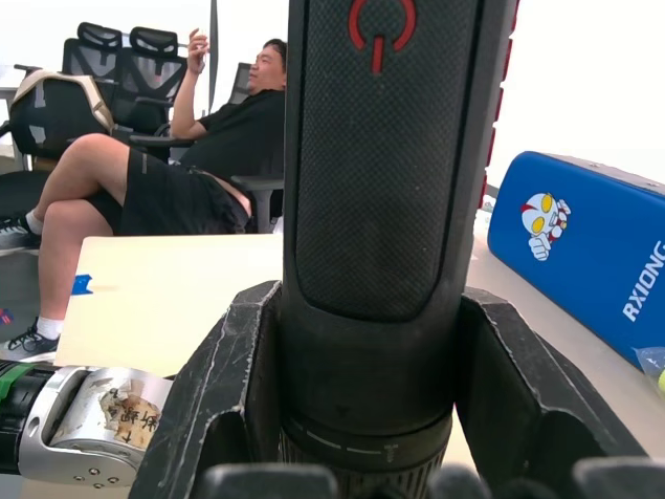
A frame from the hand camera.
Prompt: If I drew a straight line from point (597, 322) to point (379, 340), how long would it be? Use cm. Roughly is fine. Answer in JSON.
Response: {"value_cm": 56}

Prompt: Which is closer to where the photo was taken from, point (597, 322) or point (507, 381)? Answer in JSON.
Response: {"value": "point (507, 381)"}

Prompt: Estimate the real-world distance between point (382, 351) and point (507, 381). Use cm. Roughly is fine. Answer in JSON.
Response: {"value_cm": 2}

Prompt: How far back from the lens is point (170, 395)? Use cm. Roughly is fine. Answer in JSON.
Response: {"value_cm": 6}

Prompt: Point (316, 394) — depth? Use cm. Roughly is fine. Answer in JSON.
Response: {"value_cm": 7}

